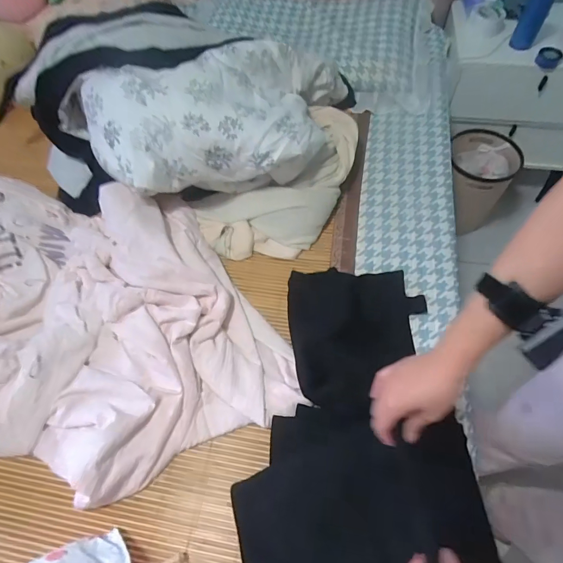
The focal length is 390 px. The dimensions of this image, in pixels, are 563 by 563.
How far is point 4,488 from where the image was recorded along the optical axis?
0.645 m

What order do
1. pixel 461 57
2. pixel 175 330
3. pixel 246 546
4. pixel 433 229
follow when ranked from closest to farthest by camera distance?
pixel 246 546 → pixel 175 330 → pixel 433 229 → pixel 461 57

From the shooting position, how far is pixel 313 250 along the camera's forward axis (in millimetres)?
875

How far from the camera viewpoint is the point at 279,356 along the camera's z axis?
2.392ft

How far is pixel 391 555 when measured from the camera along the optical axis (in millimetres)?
535

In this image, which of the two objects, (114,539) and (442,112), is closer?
(114,539)

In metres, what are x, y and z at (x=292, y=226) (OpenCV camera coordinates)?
(0.024, -0.126, 0.881)

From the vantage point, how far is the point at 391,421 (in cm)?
45.2

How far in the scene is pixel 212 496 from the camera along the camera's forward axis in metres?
0.622

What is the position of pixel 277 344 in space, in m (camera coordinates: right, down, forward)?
(-0.008, 0.123, 0.749)

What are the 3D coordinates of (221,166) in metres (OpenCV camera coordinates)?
(-0.124, -0.240, 0.805)

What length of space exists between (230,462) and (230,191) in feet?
1.928

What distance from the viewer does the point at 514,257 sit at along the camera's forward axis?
1.204ft

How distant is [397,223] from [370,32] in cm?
65.0

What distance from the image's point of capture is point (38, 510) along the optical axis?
0.626 m

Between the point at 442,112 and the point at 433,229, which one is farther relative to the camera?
the point at 442,112

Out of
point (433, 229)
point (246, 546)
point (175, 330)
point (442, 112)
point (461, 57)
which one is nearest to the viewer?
point (246, 546)

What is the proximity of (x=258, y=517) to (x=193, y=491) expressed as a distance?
0.406 feet

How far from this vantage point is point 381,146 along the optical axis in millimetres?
1019

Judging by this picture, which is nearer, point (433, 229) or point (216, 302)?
point (216, 302)

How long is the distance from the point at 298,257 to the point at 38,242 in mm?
584

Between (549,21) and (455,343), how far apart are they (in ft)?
4.494

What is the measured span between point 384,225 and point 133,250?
1.820ft
